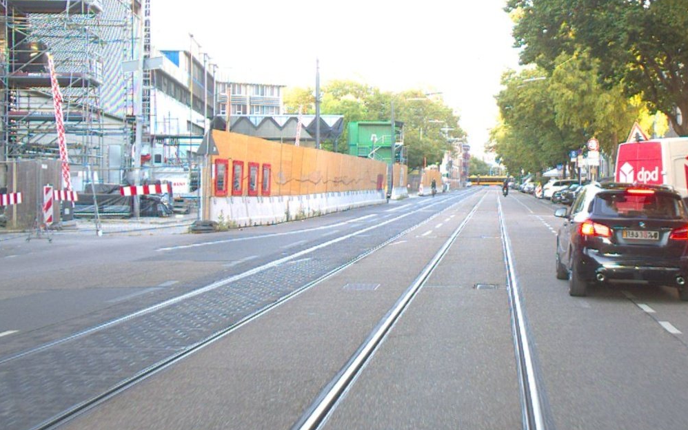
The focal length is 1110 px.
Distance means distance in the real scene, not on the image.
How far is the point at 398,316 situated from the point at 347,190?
51.7 meters

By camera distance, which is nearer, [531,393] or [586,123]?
[531,393]

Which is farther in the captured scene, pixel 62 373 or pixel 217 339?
pixel 217 339

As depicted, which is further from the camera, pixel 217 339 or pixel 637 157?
pixel 637 157

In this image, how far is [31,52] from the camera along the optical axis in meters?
46.1

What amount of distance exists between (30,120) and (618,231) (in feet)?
128

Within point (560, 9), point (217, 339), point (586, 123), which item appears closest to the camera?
point (217, 339)

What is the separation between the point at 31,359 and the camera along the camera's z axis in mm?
9850

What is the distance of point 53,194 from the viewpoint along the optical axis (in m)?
33.9

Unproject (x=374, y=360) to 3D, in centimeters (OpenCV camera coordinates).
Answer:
(27, 119, 963)

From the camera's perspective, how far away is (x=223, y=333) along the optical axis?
38.0 ft

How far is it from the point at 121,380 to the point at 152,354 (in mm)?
1309

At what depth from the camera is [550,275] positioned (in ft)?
59.3

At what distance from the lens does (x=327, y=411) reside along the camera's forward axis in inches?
297

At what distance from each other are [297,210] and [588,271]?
3274 cm

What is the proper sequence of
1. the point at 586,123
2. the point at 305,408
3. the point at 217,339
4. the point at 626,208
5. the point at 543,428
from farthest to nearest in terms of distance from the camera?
the point at 586,123 > the point at 626,208 > the point at 217,339 > the point at 305,408 > the point at 543,428

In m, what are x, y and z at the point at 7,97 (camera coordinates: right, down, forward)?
(-14.60, -4.90, 49.61)

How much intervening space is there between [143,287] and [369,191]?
58.7 m

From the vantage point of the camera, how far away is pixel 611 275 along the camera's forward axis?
1498 cm

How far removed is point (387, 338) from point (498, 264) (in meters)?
9.31

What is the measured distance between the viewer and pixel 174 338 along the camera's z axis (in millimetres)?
11114

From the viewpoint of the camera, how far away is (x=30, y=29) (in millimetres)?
47026

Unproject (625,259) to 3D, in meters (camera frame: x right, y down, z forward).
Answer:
(3.78, 0.57, 14.72)
